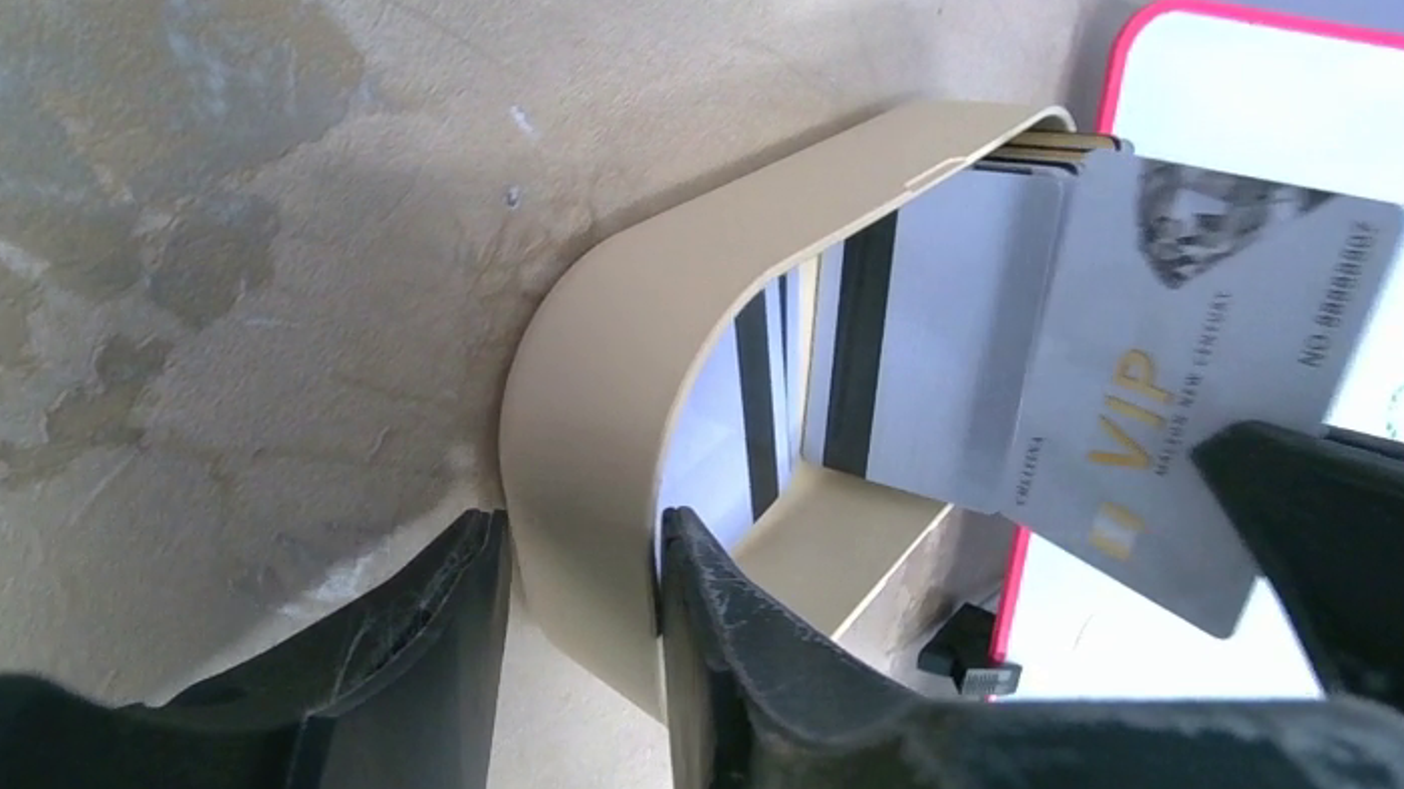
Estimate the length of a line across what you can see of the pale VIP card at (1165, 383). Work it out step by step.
True span ≈ 8.7 cm
Endpoints: (1089, 562), (1253, 180)
Apparent span = √((1253 - 1089)² + (562 - 180)²) = 416 px
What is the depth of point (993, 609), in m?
0.414
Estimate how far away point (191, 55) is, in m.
0.107
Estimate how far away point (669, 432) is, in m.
0.125
